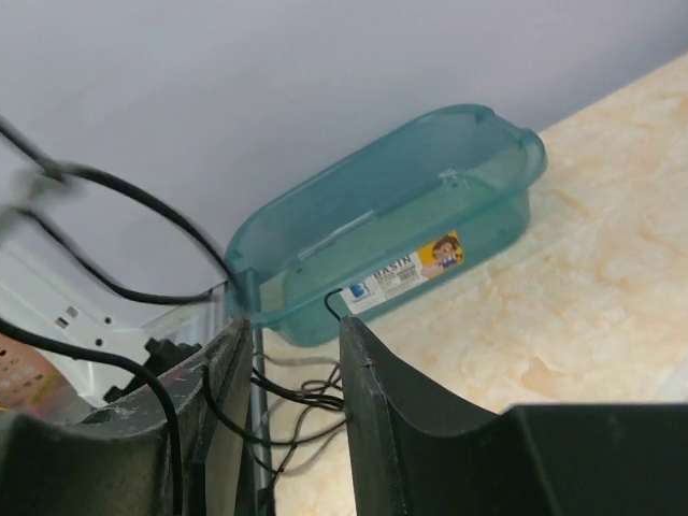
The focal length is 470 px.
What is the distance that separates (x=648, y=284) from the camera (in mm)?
392

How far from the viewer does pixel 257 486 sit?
1.344 ft

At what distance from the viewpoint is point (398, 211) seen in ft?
2.092

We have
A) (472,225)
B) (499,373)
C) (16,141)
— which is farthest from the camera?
(16,141)

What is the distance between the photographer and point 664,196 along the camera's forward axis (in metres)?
0.452

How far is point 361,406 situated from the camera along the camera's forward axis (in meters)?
0.095

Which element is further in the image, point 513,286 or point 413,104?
point 413,104

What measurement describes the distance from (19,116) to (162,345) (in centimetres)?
39.0

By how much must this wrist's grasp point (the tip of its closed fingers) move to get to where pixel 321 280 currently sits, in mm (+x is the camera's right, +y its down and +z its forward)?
(-15, 7, 454)

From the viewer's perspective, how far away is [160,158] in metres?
0.598

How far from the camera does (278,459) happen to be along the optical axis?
1.397ft

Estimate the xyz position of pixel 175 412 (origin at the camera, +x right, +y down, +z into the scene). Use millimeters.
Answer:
(-27, 24, 71)

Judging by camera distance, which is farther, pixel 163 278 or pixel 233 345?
pixel 163 278

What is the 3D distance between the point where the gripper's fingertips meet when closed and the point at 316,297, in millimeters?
294

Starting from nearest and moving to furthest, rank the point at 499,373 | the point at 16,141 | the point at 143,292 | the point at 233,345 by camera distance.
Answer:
the point at 233,345, the point at 499,373, the point at 16,141, the point at 143,292

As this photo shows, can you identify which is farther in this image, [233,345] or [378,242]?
[378,242]

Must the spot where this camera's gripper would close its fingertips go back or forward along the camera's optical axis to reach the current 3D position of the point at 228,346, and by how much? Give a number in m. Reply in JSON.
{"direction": "back", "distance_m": 0.037}

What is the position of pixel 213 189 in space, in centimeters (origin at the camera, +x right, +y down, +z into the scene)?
(-18.2, -9.5, 63.4)

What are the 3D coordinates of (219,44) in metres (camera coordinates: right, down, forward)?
(-0.148, -0.254, 0.544)

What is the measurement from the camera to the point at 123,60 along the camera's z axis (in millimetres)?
532

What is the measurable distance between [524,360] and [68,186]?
0.581 meters

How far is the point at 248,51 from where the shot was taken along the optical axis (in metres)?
0.554

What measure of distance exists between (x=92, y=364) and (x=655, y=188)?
0.524 m

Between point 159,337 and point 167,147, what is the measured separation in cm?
27.8

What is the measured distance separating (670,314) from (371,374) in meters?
0.362

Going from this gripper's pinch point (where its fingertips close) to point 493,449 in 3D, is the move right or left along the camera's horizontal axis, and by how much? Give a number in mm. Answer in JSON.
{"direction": "right", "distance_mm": 27}

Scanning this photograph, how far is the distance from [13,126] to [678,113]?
0.773 meters
